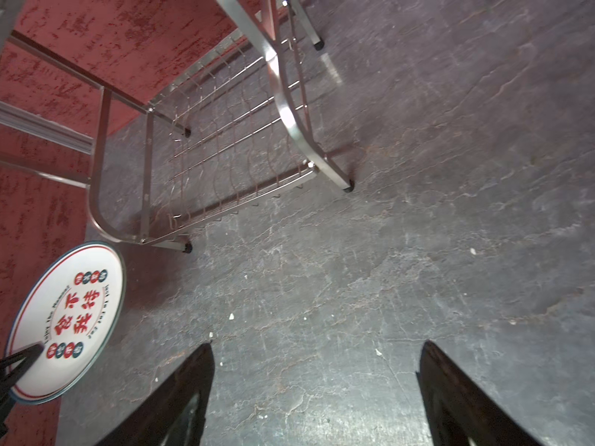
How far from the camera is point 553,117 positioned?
0.22m

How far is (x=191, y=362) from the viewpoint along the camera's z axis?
85 mm

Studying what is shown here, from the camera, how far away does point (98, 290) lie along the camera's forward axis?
394mm

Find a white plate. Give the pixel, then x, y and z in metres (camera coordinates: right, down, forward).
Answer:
(72, 305), at (-0.336, 0.115, 0.399)

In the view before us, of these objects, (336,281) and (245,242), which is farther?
(245,242)

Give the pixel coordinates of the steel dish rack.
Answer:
(284, 103)

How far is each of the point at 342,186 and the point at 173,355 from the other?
0.38m

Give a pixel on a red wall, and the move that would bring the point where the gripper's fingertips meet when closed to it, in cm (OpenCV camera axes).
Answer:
[122,34], offset (-34.1, -38.7, 40.2)

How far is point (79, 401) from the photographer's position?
55.3 centimetres

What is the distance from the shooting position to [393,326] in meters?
0.27

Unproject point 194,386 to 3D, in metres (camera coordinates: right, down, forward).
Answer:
(-0.033, 0.050, 0.085)

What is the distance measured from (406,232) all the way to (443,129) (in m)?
0.12

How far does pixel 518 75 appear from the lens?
24.5 cm

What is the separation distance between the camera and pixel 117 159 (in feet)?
2.23

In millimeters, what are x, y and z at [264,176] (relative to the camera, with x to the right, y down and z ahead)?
(-51, -70, 402)

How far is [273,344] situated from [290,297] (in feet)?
0.20

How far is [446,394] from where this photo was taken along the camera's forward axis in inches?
2.94

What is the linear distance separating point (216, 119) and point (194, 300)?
0.31m

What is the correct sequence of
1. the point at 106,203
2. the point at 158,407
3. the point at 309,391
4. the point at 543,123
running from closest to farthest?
the point at 158,407
the point at 543,123
the point at 309,391
the point at 106,203

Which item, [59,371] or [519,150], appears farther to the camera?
[59,371]
